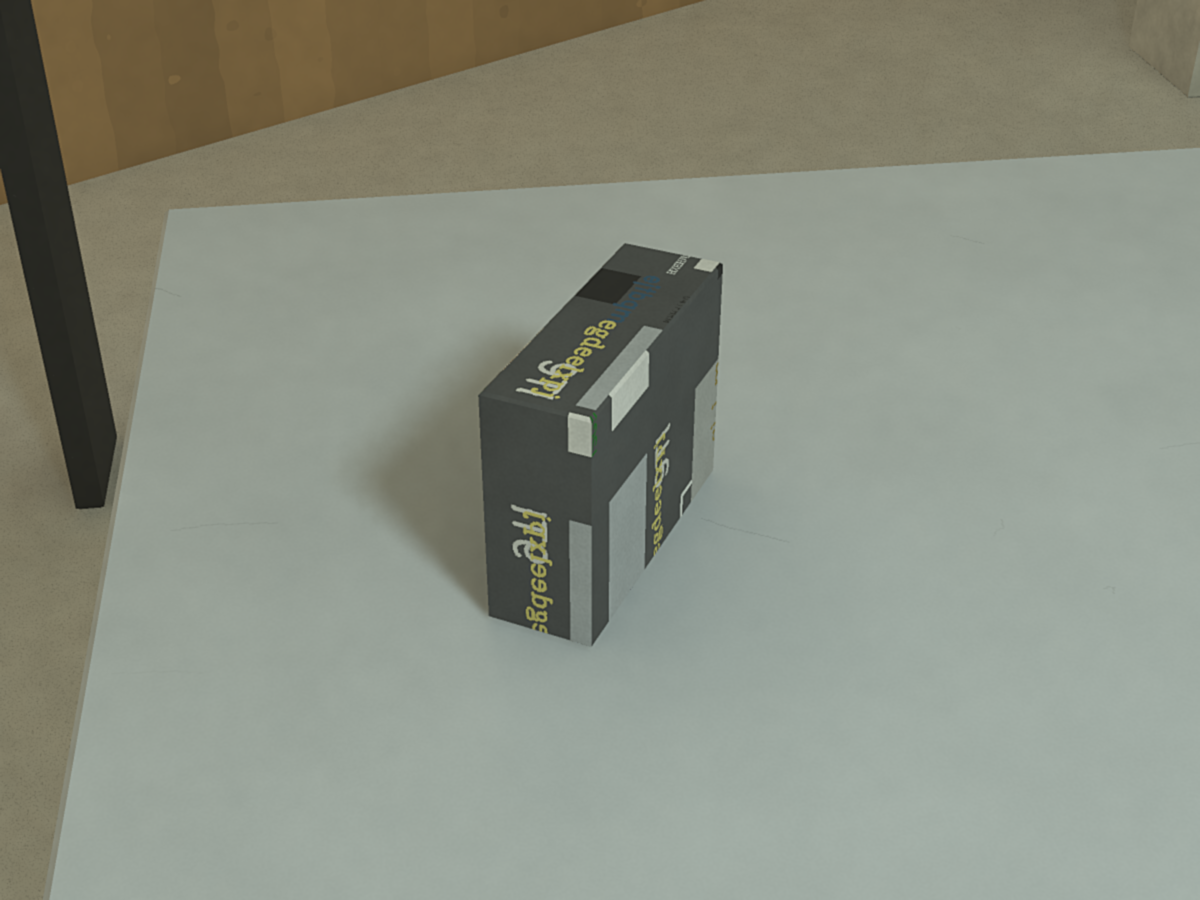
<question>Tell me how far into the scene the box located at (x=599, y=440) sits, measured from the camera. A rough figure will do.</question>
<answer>38 centimeters</answer>
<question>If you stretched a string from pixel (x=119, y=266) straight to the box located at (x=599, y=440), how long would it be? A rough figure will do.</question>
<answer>201 centimeters</answer>
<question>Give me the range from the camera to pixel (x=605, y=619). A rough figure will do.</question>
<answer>41 centimeters</answer>
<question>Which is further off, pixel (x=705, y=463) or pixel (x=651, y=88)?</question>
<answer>pixel (x=651, y=88)</answer>
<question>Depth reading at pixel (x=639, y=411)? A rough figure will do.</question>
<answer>40 centimeters</answer>
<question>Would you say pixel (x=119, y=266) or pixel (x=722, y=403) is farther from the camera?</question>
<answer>pixel (x=119, y=266)</answer>
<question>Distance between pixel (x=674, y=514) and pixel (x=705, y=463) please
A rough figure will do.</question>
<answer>2 centimeters</answer>
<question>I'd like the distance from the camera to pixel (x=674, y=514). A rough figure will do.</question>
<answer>44 centimeters</answer>
